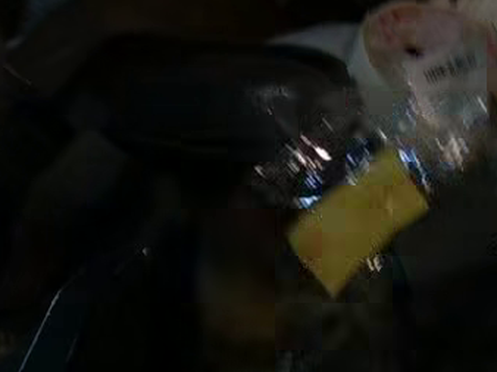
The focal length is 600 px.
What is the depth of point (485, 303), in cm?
10.5
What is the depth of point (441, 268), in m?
0.110
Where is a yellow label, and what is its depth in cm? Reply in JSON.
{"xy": [365, 213], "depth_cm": 12.3}
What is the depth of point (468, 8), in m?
0.313
